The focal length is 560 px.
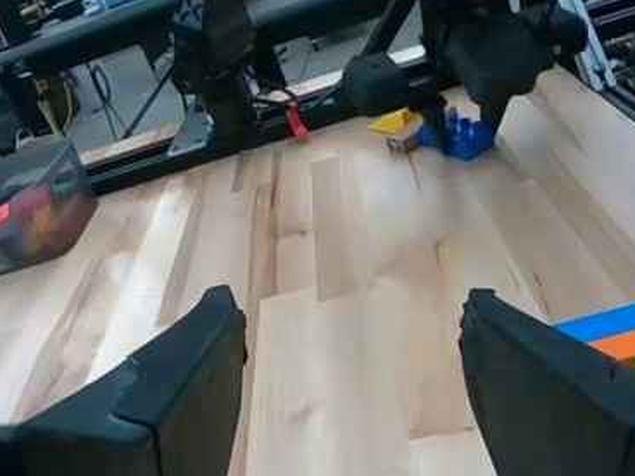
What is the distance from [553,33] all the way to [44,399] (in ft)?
1.513

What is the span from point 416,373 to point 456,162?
230 mm

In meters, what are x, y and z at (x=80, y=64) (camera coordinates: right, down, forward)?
(-0.443, -0.324, 1.016)

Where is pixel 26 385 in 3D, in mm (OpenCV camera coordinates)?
(-219, 111, 417)

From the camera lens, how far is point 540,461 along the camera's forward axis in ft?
0.251

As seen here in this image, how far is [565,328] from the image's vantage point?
11.56 inches

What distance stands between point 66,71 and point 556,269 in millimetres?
980

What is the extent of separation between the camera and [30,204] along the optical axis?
1.821ft

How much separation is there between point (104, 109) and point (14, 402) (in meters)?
3.954

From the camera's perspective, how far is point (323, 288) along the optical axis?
404mm

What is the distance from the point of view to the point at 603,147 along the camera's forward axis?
439 mm

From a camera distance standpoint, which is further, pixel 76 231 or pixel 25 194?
pixel 76 231

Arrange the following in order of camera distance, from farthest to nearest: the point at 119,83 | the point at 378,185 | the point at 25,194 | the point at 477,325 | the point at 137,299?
the point at 119,83 > the point at 25,194 > the point at 378,185 > the point at 137,299 > the point at 477,325

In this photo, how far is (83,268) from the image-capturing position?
1.768ft

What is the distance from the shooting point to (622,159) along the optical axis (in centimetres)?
41.9

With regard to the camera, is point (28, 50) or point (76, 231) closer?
point (76, 231)

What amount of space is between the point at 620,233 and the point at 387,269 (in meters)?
0.151

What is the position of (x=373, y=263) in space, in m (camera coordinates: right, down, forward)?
(0.041, 0.018, 0.411)

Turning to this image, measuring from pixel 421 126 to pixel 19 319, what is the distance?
0.409m

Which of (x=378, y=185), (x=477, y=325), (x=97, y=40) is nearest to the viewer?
(x=477, y=325)

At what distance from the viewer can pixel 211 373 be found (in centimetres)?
7.7

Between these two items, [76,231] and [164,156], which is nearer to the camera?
[76,231]

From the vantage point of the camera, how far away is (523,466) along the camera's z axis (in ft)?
0.268
